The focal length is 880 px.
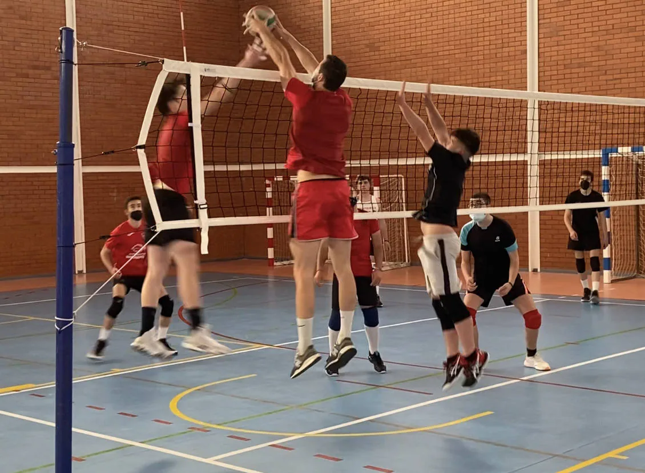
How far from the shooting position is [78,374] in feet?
26.1

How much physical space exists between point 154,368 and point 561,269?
31.9 feet

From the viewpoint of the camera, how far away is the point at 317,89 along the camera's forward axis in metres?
5.37

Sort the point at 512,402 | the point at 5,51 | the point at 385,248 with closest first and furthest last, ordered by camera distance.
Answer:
the point at 512,402, the point at 385,248, the point at 5,51

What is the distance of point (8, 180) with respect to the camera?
54.6 feet

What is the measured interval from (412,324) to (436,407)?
13.3 ft

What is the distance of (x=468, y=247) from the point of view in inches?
303

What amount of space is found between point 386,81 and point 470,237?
5.46ft

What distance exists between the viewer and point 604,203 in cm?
884

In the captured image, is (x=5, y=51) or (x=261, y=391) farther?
(x=5, y=51)

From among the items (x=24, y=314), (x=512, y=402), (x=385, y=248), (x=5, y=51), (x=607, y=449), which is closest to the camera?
(x=607, y=449)

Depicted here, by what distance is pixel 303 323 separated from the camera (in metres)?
5.59

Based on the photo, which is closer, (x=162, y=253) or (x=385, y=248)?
(x=162, y=253)

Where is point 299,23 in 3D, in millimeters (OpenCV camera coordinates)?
(-501, -4617, 19125)

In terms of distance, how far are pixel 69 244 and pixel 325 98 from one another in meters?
1.97

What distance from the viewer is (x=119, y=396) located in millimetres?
7055

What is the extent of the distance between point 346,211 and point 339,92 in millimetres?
758

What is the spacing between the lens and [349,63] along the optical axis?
18.4 metres

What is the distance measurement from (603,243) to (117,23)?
1096cm

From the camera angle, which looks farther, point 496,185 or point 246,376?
point 496,185

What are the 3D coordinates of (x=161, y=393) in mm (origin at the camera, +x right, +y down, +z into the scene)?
(-1303, 1270, 7160)

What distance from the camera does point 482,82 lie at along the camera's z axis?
655 inches

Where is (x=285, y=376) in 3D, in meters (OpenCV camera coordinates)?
(-0.32, 1.23, 7.79)
